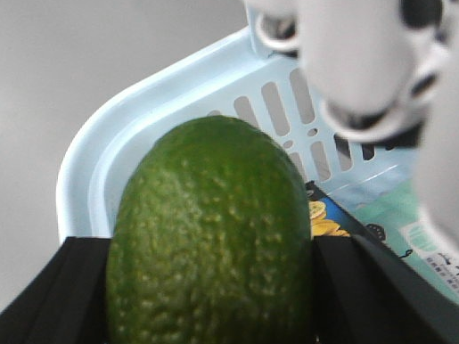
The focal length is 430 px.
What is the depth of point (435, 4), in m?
0.06
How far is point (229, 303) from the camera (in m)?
0.09
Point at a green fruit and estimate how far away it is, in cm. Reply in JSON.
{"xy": [209, 284], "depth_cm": 9.2}
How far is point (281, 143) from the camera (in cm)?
29.5
